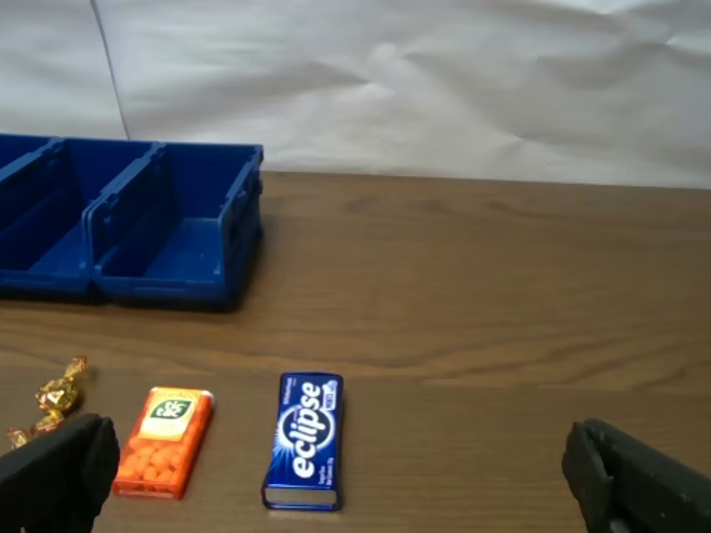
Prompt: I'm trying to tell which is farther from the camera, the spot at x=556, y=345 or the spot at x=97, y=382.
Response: spot at x=556, y=345

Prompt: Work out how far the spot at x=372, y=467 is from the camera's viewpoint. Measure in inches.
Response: 10.7

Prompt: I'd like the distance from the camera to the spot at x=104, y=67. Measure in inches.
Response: 21.1

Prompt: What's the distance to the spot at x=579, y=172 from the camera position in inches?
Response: 23.7

